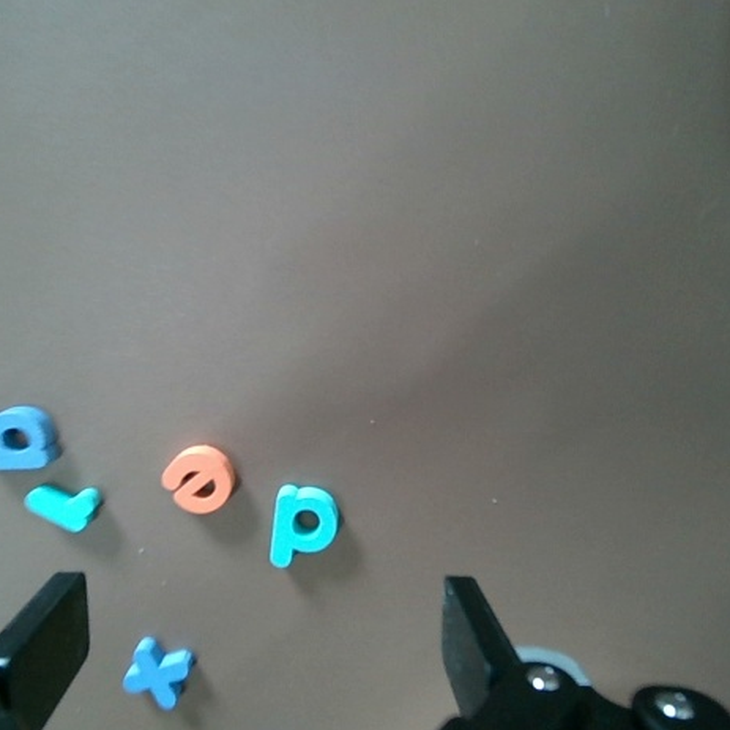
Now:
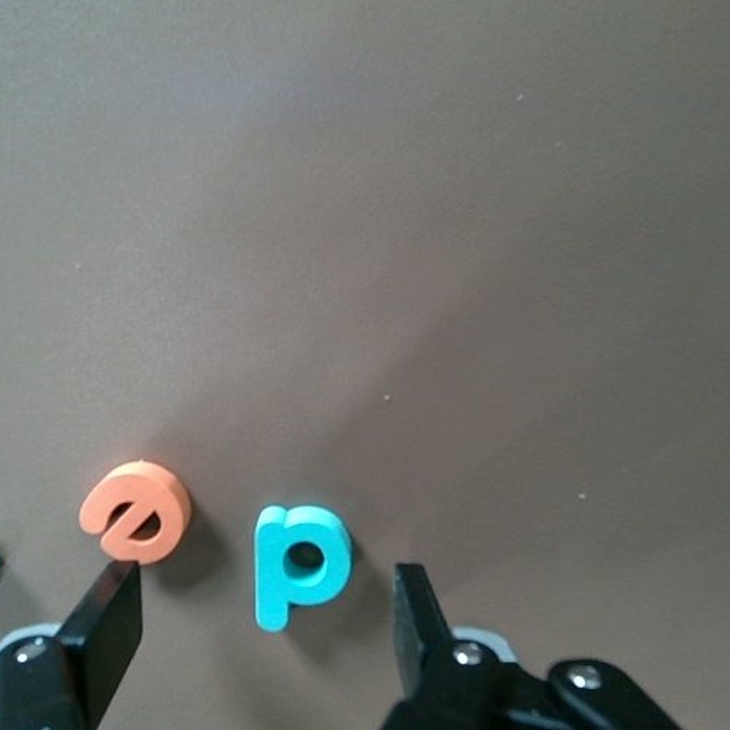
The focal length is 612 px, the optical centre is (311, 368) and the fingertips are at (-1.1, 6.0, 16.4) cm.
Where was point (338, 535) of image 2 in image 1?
[330, 507]
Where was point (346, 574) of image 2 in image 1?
[333, 534]
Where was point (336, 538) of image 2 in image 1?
[329, 509]
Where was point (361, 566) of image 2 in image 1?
[345, 530]
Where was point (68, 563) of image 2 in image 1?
[148, 507]
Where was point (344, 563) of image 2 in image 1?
[333, 527]
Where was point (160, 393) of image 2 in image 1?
[223, 402]
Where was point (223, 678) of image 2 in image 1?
[242, 596]
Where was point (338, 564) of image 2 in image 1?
[328, 527]
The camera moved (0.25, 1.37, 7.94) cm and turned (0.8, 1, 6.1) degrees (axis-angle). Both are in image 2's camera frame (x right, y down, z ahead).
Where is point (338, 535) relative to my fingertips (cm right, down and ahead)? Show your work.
Match in image 1: (330, 507)
Lens distortion: small
With the camera's turn undone = (330, 507) rotated by (-0.8, -1, -6.1) degrees = (335, 514)
Parallax in y = 514 - 535 = -21 px
Pixels from centre = 514 - 368 = 146 px
Depth = (focal length · move down - pixels from centre · move ahead) / parallax = (612 · 1.37 - 146 · 7.94) / (-21) = (838.44 - 1159.24) / (-21) = -320.8 / (-21) = 15.3 cm
Right of the camera = (x - centre x) · depth / focal length = (338 - 311) · 15.3 / 612 = 0.7 cm
Down from the camera = (y - centre y) · depth / focal length = (535 - 368) · 15.3 / 612 = 4.2 cm
Offset = (right, down, depth) - fingertips = (0.7, 4.2, 15.3) - (-1.1, 6.0, 16.4) = (1.8, -1.8, -1.1) cm
If I closed now, would that point be between the fingertips? no
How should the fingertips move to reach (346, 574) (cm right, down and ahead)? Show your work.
Match in image 1: (333, 534)
Lens distortion: small
With the camera's turn undone = (333, 534) rotated by (-0.8, -1, -6.1) degrees = (340, 540)
Parallax in y = 540 - 574 = -34 px
Pixels from centre = 540 - 368 = 172 px
Depth = (focal length · move down - pixels from centre · move ahead) / parallax = (612 · 1.37 - 172 · 7.94) / (-34) = (838.44 - 1365.68) / (-34) = -527.24 / (-34) = 15.5 cm
Right of the camera = (x - centre x) · depth / focal length = (346 - 311) · 15.5 / 612 = 0.9 cm
Down from the camera = (y - centre y) · depth / focal length = (574 - 368) · 15.5 / 612 = 5.2 cm
Offset = (right, down, depth) - fingertips = (0.9, 5.2, 15.5) - (-1.1, 6.0, 16.4) = (2.0, -0.8, -0.9) cm
If I closed now, would that point be between the fingertips? yes
